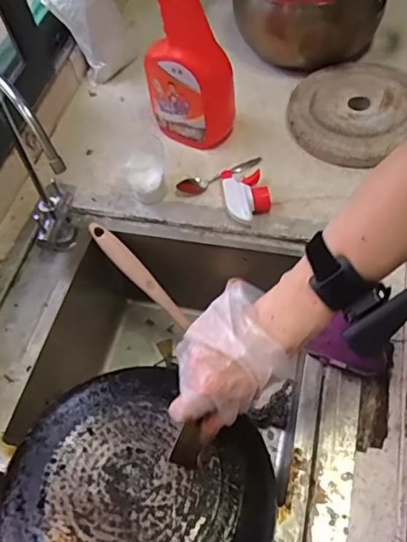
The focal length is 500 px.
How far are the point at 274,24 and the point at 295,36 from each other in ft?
0.131

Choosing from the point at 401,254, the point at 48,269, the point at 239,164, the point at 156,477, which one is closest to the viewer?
the point at 401,254

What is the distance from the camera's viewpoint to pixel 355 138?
0.710 metres

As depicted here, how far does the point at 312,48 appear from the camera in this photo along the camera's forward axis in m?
0.824

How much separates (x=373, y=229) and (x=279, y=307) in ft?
0.328

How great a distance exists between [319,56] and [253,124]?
0.174m

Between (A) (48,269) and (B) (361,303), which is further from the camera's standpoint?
(A) (48,269)

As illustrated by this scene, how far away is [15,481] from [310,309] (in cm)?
31.0

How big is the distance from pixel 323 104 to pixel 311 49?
131mm

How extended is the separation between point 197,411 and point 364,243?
191 mm

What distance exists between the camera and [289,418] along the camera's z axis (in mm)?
707

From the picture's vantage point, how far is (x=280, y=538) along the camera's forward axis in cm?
47.0

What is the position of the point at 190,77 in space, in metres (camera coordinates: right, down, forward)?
(-0.018, -0.258, 0.674)

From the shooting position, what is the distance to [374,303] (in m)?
0.403

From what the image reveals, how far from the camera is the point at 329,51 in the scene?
0.831 metres

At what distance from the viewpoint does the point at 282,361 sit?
41.3cm

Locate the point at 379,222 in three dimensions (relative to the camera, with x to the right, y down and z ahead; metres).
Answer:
(0.127, -0.035, 0.360)

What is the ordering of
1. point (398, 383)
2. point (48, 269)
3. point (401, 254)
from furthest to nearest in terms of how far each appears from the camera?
point (48, 269) > point (398, 383) > point (401, 254)

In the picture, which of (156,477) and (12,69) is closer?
(156,477)

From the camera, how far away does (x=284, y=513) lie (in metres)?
0.481

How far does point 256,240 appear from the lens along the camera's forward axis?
0.669 m

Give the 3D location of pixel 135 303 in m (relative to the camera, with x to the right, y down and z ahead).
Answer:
(-0.112, 0.053, 0.830)

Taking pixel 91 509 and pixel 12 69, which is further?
pixel 12 69
